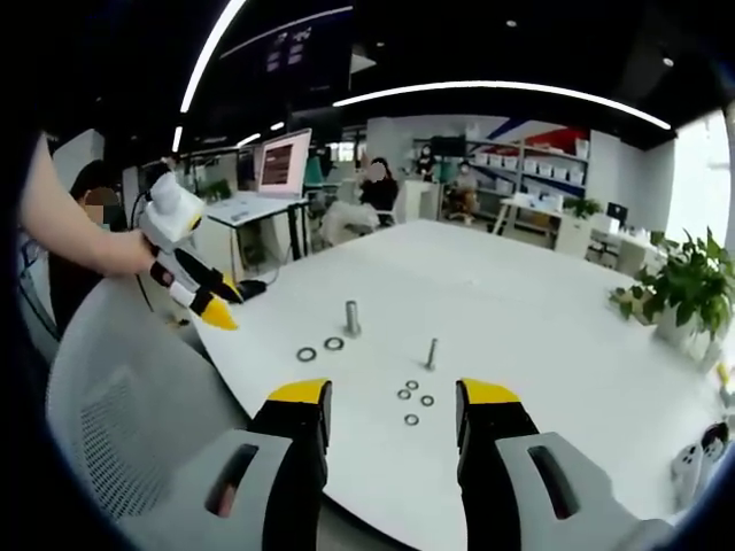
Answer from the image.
<question>What's the depth to the spot at (347, 440)?
1) 0.243 metres
2) 0.134 metres</question>
<answer>1</answer>
<question>How far back from the lens is the spot at (300, 264)?
1) 0.368 metres
2) 0.190 metres
3) 0.714 metres
4) 1.386 metres</question>
<answer>3</answer>
<question>Give me the range from the camera to the spot at (255, 247).
1) 3.873 metres
2) 1.183 metres
3) 2.140 metres
4) 7.009 metres</question>
<answer>3</answer>
<question>Distance of the spot at (498, 246) from the lens?
1) 1.677 metres
2) 0.945 metres</question>
<answer>2</answer>
<question>What's the z-distance of the spot at (273, 194) from the camera?
1) 2.601 metres
2) 1.465 metres
3) 0.464 metres
4) 0.825 metres</question>
<answer>4</answer>
<question>What distance separates the spot at (285, 186) from the camera?
1) 0.774 metres
2) 1.306 metres</question>
<answer>1</answer>
